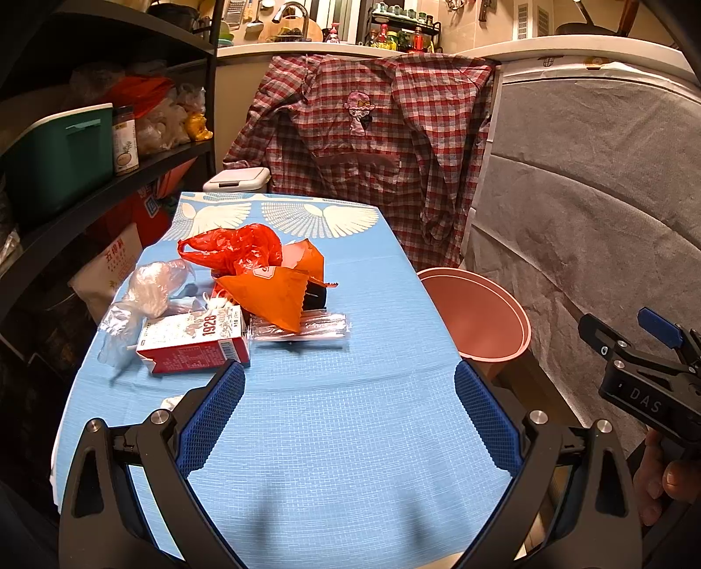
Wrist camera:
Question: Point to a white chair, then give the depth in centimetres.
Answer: white chair not found

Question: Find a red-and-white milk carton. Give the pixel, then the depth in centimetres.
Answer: (195, 345), 21.9cm

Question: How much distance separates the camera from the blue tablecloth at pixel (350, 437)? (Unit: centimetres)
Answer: 20.1cm

